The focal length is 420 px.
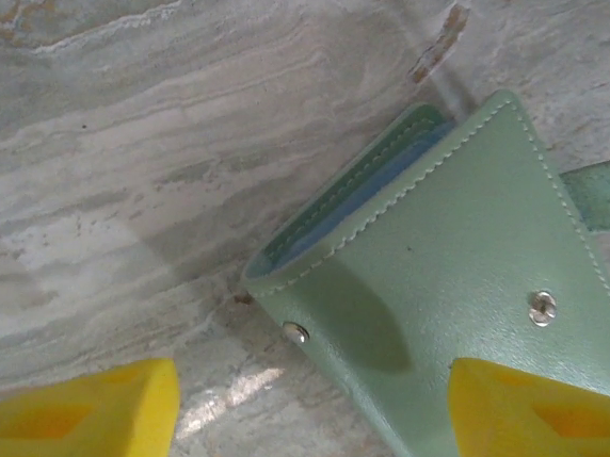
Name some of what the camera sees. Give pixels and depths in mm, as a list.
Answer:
- card holder (462, 289): 100 mm
- credit card (362, 194): 103 mm
- snap stud (542, 307): 110 mm

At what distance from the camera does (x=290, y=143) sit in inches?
4.19

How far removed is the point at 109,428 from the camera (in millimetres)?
65

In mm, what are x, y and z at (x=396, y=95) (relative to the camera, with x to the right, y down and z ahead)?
(24, -35, 110)

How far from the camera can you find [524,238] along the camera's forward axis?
0.106 meters

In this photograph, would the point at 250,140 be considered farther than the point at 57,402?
Yes

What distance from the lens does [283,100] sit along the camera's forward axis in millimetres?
104

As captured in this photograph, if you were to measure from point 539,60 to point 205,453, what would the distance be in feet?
0.474

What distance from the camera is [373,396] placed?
0.101 m

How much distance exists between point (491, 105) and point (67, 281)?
11.2 centimetres

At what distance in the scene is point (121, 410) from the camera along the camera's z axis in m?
0.068

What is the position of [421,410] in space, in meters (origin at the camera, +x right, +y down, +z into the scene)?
(0.029, 0.046, 0.104)

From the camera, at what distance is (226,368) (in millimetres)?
112

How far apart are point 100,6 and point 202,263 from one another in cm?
6.4

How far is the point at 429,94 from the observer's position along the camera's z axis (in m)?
0.112

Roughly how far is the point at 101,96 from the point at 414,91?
7.8cm

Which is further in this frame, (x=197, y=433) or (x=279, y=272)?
(x=197, y=433)

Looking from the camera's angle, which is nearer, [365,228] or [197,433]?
[365,228]
